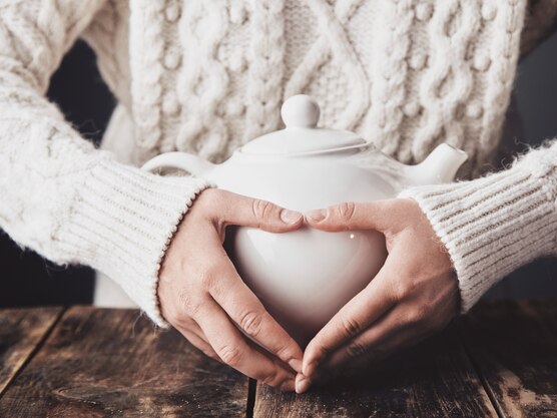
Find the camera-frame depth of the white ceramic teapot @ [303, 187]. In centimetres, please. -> 75.3 centimetres.
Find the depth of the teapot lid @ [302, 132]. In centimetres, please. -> 78.8 centimetres.
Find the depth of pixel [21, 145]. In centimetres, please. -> 86.1 centimetres.
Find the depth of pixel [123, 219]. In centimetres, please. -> 80.0 centimetres.
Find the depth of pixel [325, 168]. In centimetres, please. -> 76.0 centimetres.
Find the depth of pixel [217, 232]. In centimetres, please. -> 75.7 centimetres.
